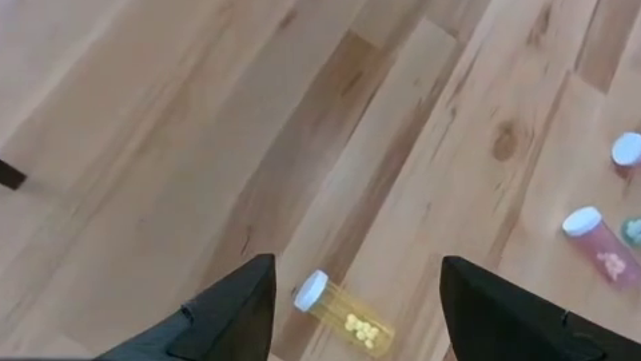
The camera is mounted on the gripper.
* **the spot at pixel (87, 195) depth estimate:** 27 centimetres
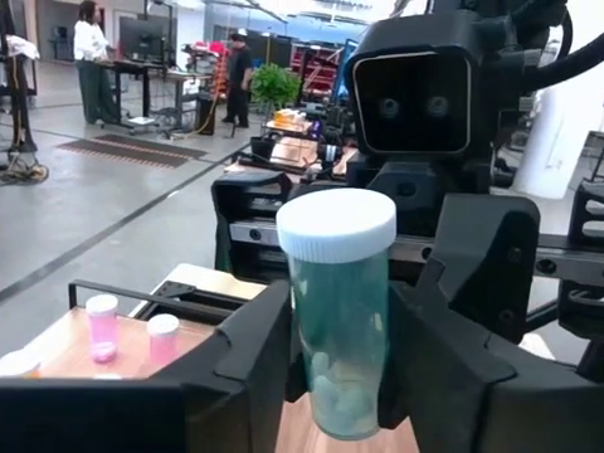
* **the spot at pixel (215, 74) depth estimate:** 514 centimetres
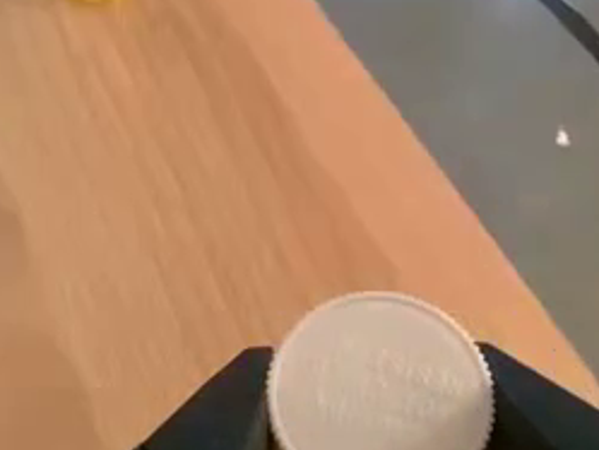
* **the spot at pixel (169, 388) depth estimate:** 18 centimetres
